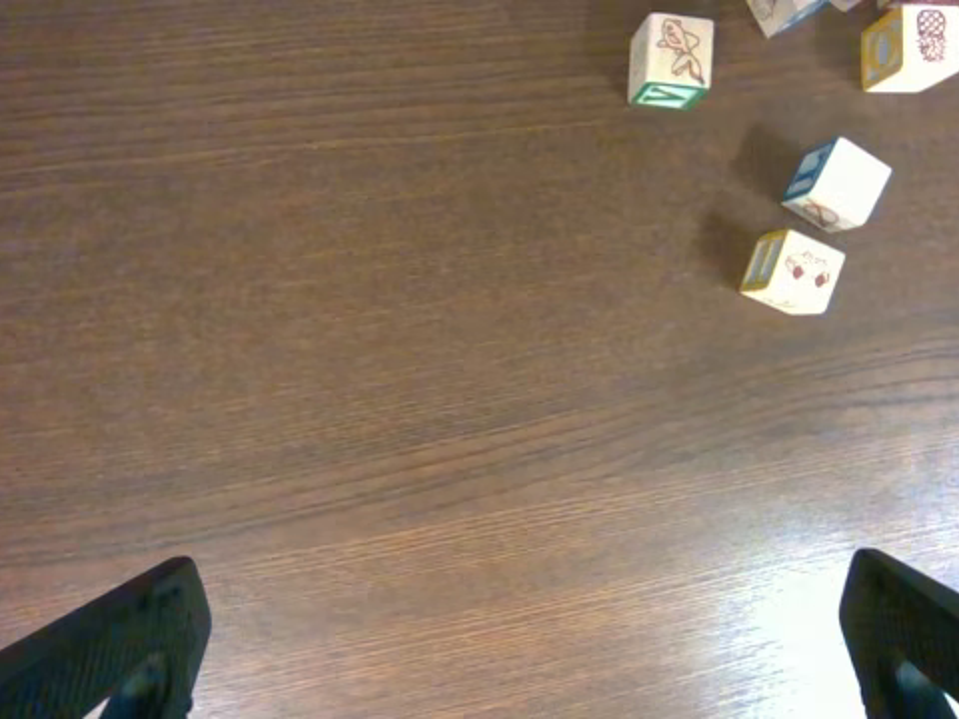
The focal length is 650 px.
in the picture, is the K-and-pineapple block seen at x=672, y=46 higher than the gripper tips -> Yes.
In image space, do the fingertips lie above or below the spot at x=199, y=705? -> Above.
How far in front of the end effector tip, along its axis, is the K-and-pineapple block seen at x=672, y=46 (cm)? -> About 24.5 centimetres.
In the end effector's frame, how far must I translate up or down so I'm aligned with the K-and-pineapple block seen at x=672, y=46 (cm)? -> Up by 7.1 centimetres.
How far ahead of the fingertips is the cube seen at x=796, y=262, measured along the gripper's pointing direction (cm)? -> About 21.4 centimetres.
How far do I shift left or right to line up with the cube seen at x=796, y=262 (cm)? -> Right by 12.2 centimetres.
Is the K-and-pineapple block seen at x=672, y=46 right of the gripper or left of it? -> Right.
